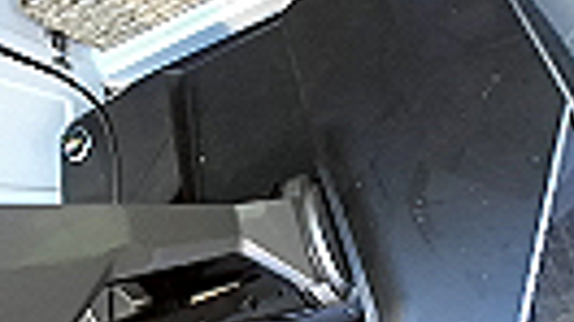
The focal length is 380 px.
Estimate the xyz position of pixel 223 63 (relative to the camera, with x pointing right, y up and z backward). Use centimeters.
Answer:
(-9.5, 14.7, -56.5)

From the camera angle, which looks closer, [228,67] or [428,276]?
[428,276]

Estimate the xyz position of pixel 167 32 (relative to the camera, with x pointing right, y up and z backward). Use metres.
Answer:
(-0.251, 0.269, -0.783)

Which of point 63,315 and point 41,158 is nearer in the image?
point 63,315

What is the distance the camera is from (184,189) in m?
0.493

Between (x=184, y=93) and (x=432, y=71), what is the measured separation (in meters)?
0.344

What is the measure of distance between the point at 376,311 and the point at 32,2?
2.363ft

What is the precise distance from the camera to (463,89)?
1.275 ft

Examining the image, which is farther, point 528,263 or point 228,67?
point 228,67

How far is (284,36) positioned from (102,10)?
389mm

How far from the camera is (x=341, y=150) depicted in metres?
0.421

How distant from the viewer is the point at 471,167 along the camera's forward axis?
0.370 m

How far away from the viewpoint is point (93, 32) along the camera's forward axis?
74.2 centimetres

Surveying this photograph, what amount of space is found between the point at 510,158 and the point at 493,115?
44mm

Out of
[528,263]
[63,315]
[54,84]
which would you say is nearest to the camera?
[63,315]

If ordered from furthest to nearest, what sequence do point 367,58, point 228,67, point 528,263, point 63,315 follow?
point 228,67, point 367,58, point 528,263, point 63,315

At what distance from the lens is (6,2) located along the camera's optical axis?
64.6 centimetres

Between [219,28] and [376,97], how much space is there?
464 millimetres

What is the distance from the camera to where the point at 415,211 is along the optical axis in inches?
14.95

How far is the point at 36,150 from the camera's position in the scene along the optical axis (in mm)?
639

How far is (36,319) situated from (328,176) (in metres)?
0.290

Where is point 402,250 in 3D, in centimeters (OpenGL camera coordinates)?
(11.2, -8.7, -37.6)

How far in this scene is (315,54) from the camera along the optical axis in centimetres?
46.2
